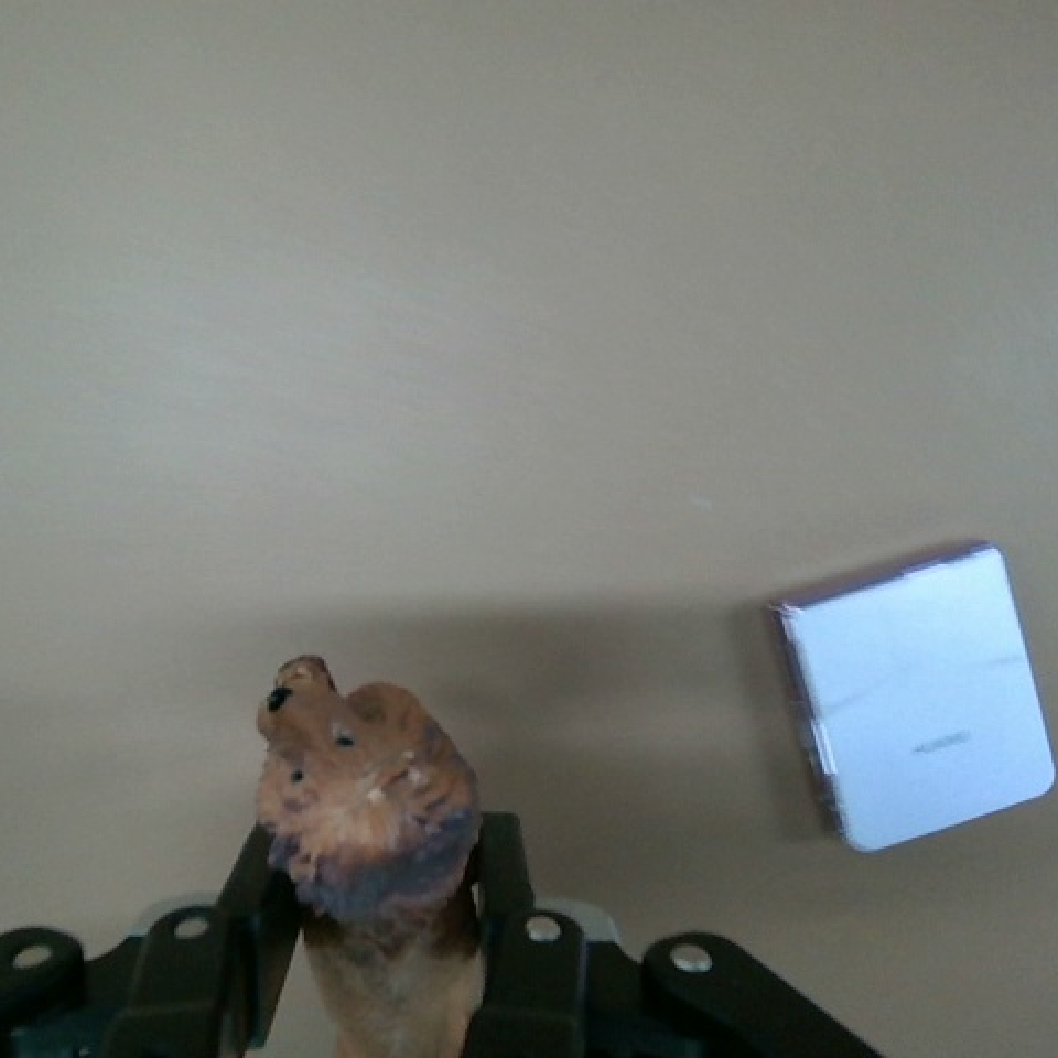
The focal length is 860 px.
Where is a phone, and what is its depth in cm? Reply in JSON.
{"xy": [920, 697], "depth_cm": 27.4}
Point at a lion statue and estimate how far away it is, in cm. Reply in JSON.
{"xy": [362, 801], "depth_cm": 13.4}
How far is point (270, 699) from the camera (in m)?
0.154
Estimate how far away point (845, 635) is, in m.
0.274
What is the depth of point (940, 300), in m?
0.284
